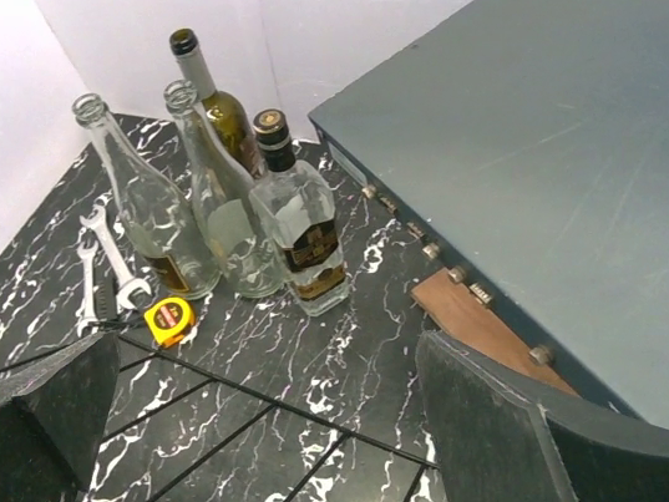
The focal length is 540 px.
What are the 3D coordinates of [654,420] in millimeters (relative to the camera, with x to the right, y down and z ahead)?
(146, 78, 261)

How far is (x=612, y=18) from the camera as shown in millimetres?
401

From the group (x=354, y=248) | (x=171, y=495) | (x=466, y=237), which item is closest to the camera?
(x=466, y=237)

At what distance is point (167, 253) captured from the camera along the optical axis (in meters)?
0.61

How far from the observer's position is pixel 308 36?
0.70m

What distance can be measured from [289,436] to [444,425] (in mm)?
484

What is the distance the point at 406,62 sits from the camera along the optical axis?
0.42 meters

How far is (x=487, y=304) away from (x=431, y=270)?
344 mm

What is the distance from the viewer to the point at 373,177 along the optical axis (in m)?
0.38

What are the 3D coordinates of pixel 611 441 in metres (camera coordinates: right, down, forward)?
(0.036, 0.025, 0.073)

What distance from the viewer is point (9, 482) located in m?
0.08

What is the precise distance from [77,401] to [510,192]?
0.29 m

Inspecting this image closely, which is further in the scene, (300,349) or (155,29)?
(155,29)

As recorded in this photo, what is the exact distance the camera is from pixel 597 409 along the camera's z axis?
3.62 inches

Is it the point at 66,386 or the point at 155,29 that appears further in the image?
the point at 155,29

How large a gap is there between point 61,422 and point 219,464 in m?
0.51

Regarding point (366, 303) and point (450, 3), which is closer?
point (450, 3)

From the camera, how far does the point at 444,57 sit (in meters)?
0.42

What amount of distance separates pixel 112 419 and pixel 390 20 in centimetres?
57.2

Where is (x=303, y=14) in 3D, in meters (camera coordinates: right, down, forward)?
(-0.040, -0.291, 0.675)

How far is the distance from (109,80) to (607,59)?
79.7 cm

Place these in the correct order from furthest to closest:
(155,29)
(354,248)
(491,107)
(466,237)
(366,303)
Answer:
(155,29)
(354,248)
(366,303)
(491,107)
(466,237)

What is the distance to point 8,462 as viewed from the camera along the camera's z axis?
8.1 centimetres
